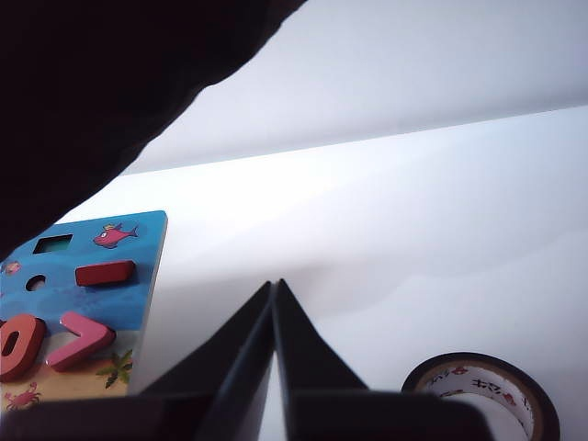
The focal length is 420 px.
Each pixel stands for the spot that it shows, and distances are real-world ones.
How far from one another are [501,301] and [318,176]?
0.808ft

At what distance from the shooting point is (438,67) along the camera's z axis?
20.07 inches

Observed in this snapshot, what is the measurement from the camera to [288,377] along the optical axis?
85 millimetres

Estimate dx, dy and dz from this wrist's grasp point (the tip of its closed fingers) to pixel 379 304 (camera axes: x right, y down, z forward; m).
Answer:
(0.060, 0.031, 0.134)

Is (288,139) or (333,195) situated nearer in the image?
(333,195)

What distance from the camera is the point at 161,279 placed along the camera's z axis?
0.34 meters

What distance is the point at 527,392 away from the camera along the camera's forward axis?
0.596ft

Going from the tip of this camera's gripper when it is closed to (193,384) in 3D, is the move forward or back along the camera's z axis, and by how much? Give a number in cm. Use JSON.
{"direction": "back", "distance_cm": 5.3}

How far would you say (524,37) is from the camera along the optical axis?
0.49 m

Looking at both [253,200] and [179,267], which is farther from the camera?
[253,200]

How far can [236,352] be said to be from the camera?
95mm

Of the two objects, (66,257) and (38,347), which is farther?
(66,257)

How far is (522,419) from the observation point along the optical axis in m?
0.18

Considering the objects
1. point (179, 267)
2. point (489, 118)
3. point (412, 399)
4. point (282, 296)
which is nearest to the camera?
point (412, 399)

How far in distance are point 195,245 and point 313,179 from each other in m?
0.15

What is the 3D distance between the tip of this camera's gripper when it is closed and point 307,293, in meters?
0.16

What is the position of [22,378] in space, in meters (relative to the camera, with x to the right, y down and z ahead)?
(-0.151, 0.086, 0.227)

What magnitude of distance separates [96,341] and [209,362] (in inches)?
6.56

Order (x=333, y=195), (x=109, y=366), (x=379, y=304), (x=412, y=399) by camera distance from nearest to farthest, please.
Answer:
(x=412, y=399) < (x=109, y=366) < (x=379, y=304) < (x=333, y=195)

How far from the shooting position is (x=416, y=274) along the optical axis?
289mm

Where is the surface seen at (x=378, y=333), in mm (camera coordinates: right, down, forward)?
(47, 67, 250)

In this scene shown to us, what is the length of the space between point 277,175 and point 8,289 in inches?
11.10

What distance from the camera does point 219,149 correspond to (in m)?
0.58

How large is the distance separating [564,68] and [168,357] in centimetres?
54.1

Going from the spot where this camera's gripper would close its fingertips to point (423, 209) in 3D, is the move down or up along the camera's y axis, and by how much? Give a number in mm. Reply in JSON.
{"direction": "up", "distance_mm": 34}

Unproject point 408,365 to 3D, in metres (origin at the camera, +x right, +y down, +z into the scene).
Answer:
(0.058, 0.078, 0.227)

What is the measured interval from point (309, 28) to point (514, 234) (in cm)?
33.1
